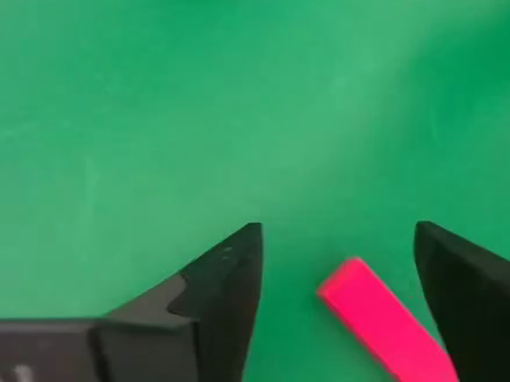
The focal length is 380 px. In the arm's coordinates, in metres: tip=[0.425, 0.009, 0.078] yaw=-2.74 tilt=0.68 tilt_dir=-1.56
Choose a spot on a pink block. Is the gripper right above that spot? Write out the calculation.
Pink block: pixel (363, 302)
Going straight down, the gripper lands at: (274, 258)
Gap right in the image: about 0.039 m
Gap up in the image: about -0.020 m
Image right, in the arm's axes = (cos(yaw), sin(yaw)) = (cos(-2.74), sin(-2.74)) = (-0.920, -0.391)
Image up, in the arm's axes = (-sin(yaw), cos(yaw)) = (0.391, -0.920)
Move = gap right * image right + gap up * image up = 0.039 * (-0.920, -0.391) + (-0.020) * (0.391, -0.920) = (-0.044, 0.003) m
Target = tip + move = (0.425, 0.009) + (-0.044, 0.003) = (0.381, 0.012) m
Length of the move = sqrt((-0.044)^2 + 0.003^2) = 0.044 m
Lined up (within 0.02 m)? 0.044 >= 0.02, so no
